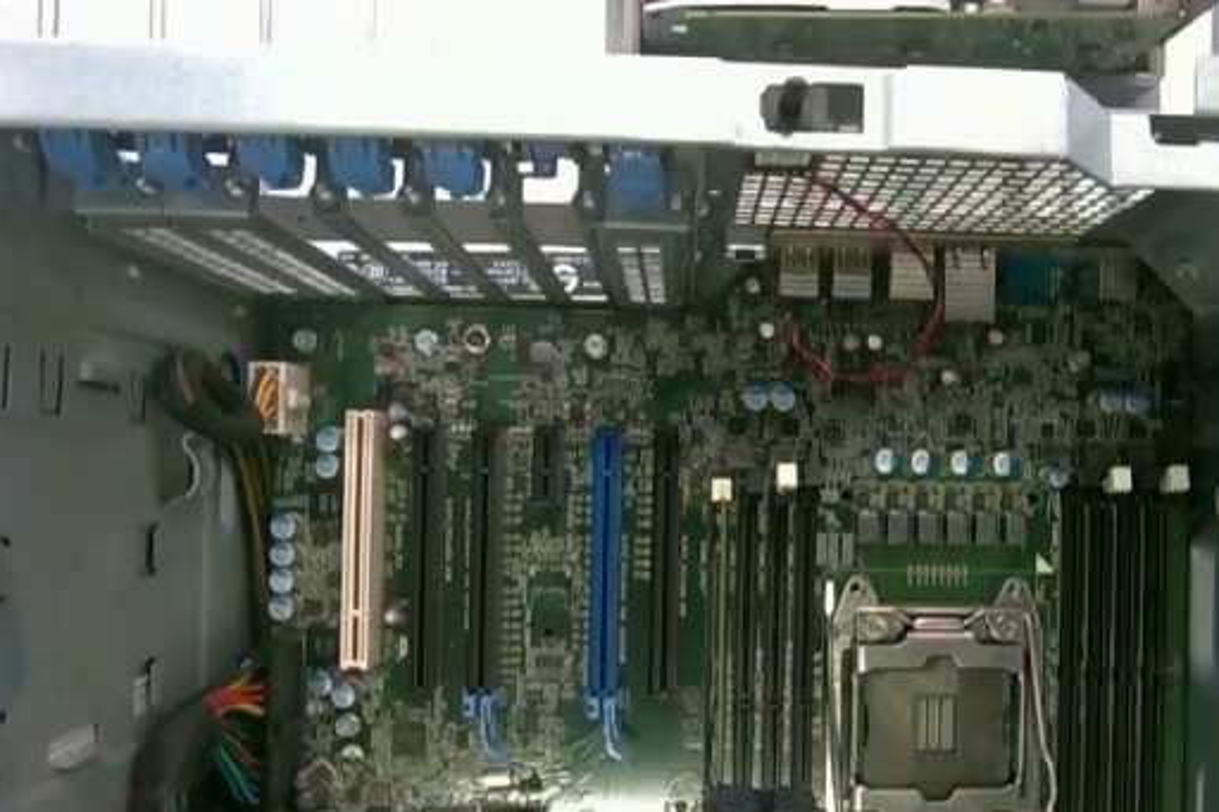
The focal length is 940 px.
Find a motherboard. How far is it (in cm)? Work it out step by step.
Location: (613, 565)
Endpoints: (276, 640), (1184, 583)
Size in the image = √((1184 - 276)² + (640 - 583)²) = 910 px
Actual size ≈ 31.9 cm
Distance from the camera = focal length × actual size / size in the image = 940 × 31.9 / 910 = 33.0 cm
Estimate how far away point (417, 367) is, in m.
0.33
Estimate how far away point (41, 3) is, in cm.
33.4
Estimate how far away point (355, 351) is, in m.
0.33
